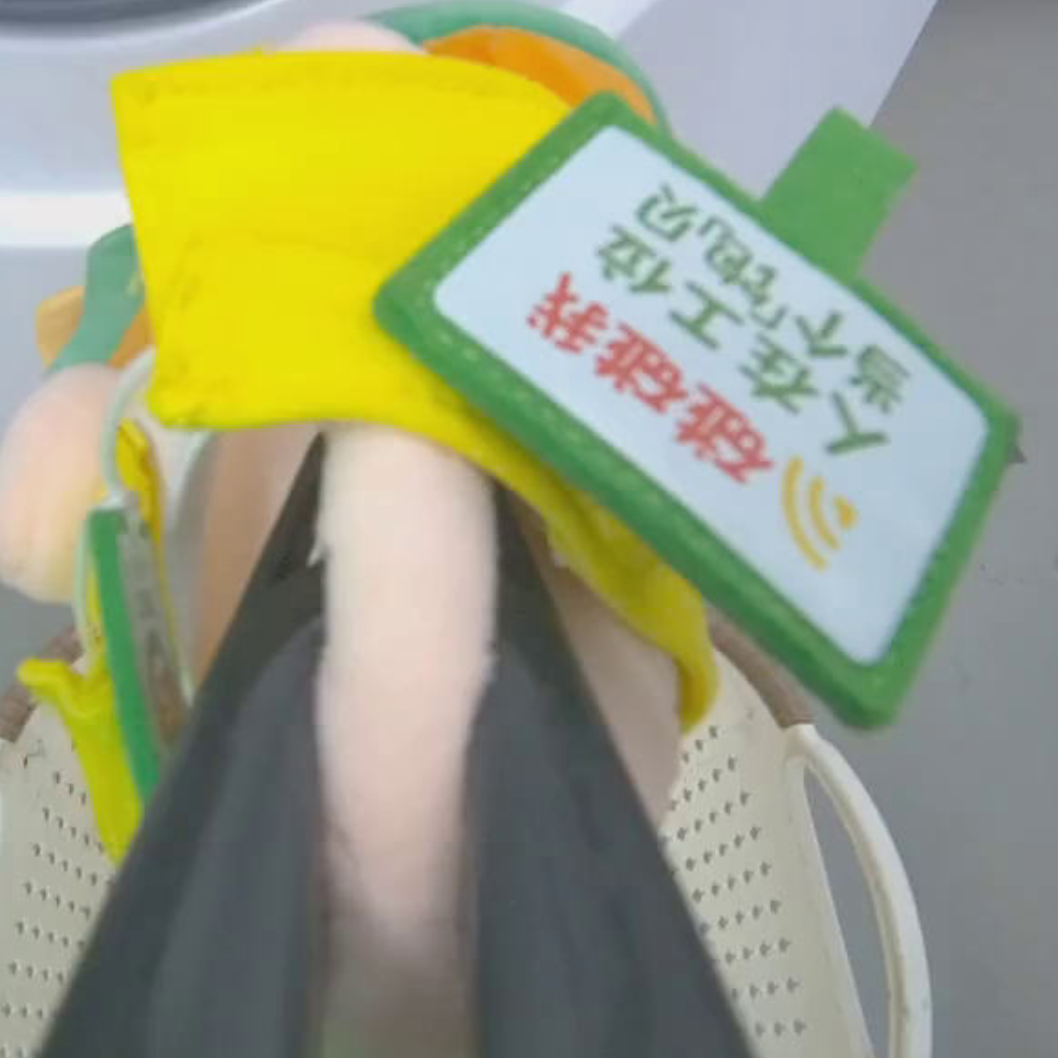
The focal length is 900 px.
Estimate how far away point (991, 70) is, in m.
0.840
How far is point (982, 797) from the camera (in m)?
0.457
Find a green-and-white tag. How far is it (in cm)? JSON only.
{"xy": [637, 310], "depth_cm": 7.5}
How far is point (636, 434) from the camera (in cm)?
7.0
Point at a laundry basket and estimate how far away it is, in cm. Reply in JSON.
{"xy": [744, 850], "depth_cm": 34.4}
